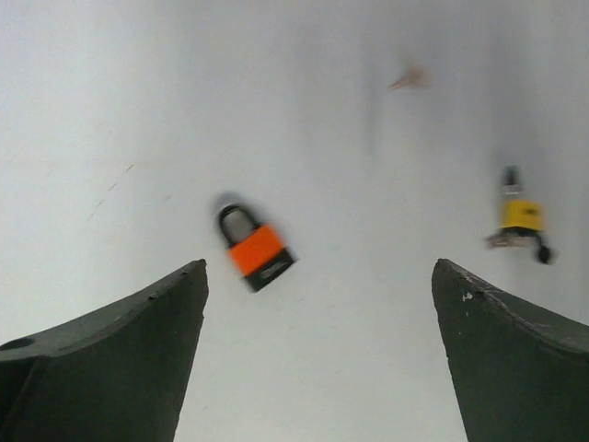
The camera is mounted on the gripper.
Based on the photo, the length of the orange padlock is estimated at 73 mm.
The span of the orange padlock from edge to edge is 42 mm.
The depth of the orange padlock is 329 mm.
